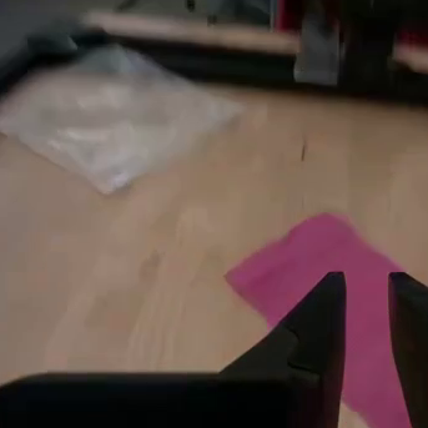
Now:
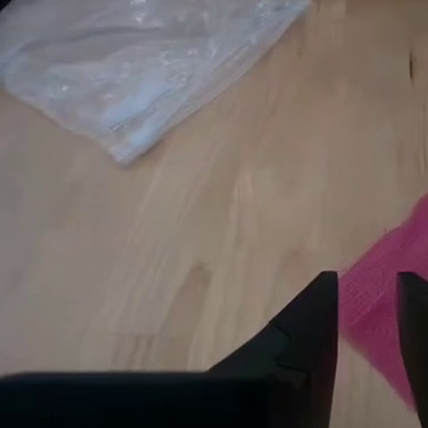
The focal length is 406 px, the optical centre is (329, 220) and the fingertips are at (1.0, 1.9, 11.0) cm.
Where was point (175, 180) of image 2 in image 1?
[141, 207]
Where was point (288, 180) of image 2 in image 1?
[213, 211]
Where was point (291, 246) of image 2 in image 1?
[211, 248]
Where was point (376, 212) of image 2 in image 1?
[266, 232]
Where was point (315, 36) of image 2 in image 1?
[244, 130]
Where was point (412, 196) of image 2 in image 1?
[290, 224]
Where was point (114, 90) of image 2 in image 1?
[100, 148]
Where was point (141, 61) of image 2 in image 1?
[121, 133]
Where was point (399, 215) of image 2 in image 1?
[281, 234]
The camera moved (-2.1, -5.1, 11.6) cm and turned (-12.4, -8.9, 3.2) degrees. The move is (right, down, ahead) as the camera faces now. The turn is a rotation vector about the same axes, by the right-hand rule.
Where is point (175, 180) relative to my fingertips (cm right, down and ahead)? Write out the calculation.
Same point in image 1: (141, 207)
Lens distortion: small
Corrected for the turn = (141, 207) rotated by (12.4, 8.9, -3.2) degrees = (206, 129)
Shift in y = 129 − 180 = -51 px
Pixels from centre = 129 − 220 = -91 px
Depth = (focal length × move down − pixels from centre × move ahead) ÷ shift = (406 × (-5.1) − (-91) × 11.6) ÷ (-51) = (-2070.6 − (-1055.6)) ÷ (-51) = -1015 ÷ (-51) = 19.9 cm
Right of the camera = (x − centre x) × depth ÷ focal length = (175 − 329) × 19.9 ÷ 406 = -7.5 cm
Down from the camera = (y − centre y) × depth ÷ focal length = (180 − 220) × 19.9 ÷ 406 = -2.0 cm
From the fingertips = (right, down, depth) − fingertips = (-7.5, -2.0, 19.9) − (1.0, 1.9, 11.0) = (-8.5, -3.9, 8.9) cm
Between the fingers? no
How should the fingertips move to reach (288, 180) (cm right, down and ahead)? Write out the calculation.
Same point in image 1: (213, 211)
Lens distortion: small
Corrected for the turn = (213, 211) rotated by (12.4, 8.9, -3.2) degrees = (274, 128)
Shift in y = 128 − 180 = -52 px
Pixels from centre = 128 − 220 = -92 px
Depth = (focal length × move down − pixels from centre × move ahead) ÷ shift = (406 × (-5.1) − (-92) × 11.6) ÷ (-52) = (-2070.6 − (-1067.2)) ÷ (-52) = -1003.4 ÷ (-52) = 19.3 cm
Right of the camera = (x − centre x) × depth ÷ focal length = (288 − 329) × 19.3 ÷ 406 = -1.9 cm
Down from the camera = (y − centre y) × depth ÷ focal length = (180 − 220) × 19.3 ÷ 406 = -1.9 cm
From the fingertips = (right, down, depth) − fingertips = (-1.9, -1.9, 19.3) − (1.0, 1.9, 11.0) = (-2.9, -3.8, 8.3) cm
Between the fingers? no
